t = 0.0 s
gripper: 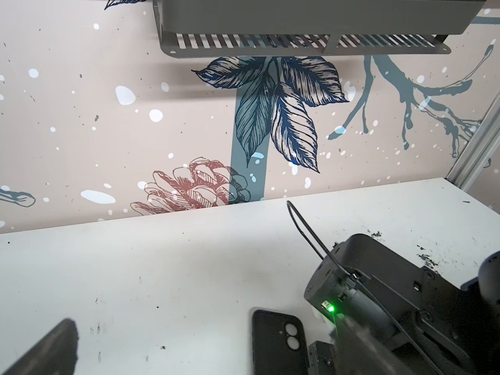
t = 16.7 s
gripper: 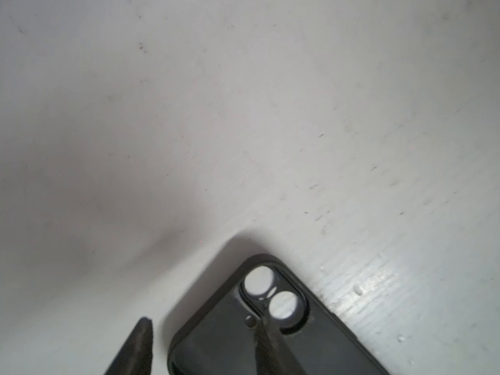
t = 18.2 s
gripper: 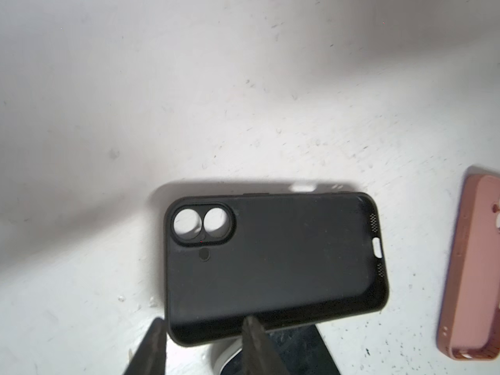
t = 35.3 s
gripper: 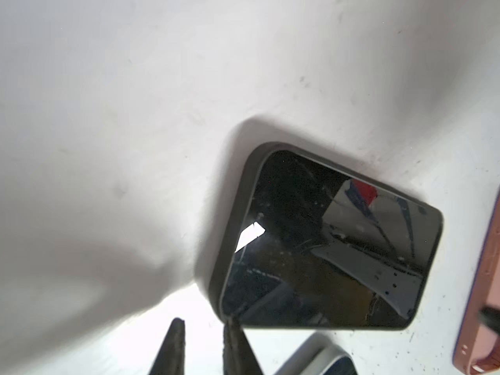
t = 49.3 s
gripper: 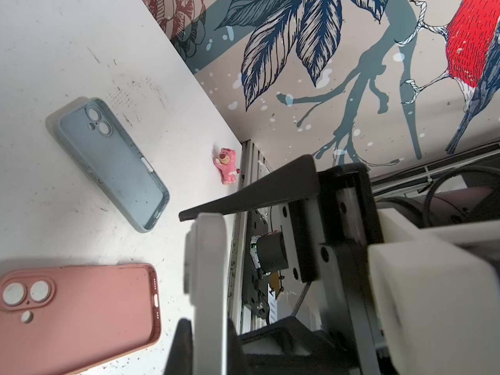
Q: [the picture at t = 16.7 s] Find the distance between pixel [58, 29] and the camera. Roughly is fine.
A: Somewhere near 0.11m.
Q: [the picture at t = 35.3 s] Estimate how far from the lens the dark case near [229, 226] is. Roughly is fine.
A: It's roughly 0.11m from the lens.
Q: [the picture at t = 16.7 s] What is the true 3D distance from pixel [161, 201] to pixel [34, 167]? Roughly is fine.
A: Best guess: 0.06m.
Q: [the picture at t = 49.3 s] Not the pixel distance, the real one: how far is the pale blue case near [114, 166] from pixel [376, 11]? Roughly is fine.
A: About 0.52m, straight-line.
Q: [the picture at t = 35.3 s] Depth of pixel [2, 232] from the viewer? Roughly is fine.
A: Close to 0.07m.
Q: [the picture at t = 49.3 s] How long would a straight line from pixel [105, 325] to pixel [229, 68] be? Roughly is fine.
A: roughly 0.53m
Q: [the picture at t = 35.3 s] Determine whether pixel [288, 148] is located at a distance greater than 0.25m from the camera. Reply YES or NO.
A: NO
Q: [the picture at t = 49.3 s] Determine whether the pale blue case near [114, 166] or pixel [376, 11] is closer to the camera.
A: Closer: the pale blue case near [114, 166]
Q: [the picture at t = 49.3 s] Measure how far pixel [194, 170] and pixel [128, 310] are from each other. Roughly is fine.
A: Best guess: 0.24m.
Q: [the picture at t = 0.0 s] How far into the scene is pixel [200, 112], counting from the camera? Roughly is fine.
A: The depth is 0.48m.
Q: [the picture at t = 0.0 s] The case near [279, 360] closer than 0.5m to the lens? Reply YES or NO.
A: YES
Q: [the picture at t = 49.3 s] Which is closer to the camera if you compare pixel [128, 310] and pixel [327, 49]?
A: Pixel [128, 310], it seems.
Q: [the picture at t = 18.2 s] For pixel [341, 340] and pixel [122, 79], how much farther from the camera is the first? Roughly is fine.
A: 0.08m more distance.
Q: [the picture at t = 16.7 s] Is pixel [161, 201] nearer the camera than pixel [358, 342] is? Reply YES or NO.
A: YES
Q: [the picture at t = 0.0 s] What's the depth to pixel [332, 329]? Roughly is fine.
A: It's 0.42m away.
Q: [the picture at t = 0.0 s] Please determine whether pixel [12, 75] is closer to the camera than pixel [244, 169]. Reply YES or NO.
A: YES
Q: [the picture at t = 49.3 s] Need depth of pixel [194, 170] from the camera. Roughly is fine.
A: 0.43m.
